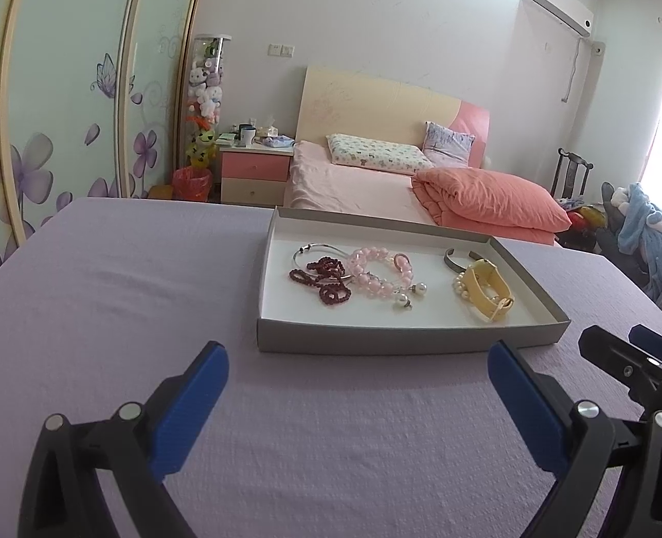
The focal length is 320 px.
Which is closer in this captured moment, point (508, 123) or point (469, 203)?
point (469, 203)

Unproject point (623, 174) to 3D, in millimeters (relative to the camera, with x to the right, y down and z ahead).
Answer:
(2464, -791, 1721)

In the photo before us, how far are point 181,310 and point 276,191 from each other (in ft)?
5.965

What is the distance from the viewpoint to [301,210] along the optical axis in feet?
1.313

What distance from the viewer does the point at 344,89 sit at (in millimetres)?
1921

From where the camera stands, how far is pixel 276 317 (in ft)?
0.908

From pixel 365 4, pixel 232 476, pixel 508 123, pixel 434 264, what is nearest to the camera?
pixel 232 476

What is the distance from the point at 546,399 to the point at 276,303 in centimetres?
25.2

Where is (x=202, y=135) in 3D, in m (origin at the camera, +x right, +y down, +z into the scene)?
(-0.871, -0.874, 1.847)

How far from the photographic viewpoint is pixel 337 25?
1707 millimetres

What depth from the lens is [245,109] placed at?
1967 mm

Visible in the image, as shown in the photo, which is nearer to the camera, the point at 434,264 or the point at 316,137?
the point at 434,264

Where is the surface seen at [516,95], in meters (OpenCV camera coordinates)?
(1.564, -1.495, 2.068)

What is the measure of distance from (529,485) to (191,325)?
0.299m

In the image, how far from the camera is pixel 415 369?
0.251 metres

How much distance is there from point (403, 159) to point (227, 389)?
1.872 metres

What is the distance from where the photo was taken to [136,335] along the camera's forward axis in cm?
22.7

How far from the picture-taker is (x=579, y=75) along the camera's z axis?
1.926 m

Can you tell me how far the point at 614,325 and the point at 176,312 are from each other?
58.7cm

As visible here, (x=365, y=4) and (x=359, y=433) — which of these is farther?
(x=365, y=4)

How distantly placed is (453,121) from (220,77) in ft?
5.675

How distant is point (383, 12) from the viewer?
5.468 ft

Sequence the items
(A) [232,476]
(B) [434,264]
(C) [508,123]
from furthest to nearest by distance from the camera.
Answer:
(C) [508,123]
(B) [434,264]
(A) [232,476]
